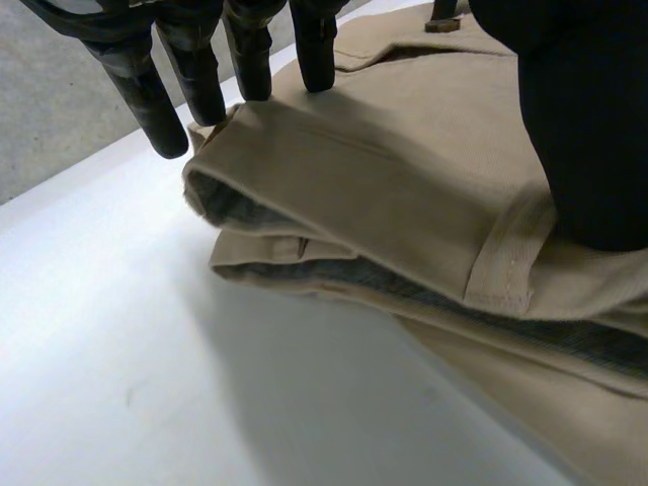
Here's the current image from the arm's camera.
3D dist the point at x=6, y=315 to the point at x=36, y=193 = 312 mm
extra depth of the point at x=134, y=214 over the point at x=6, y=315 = 55 mm
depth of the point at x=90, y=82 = 535 mm
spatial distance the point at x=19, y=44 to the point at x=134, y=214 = 375 mm
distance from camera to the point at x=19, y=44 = 484 mm
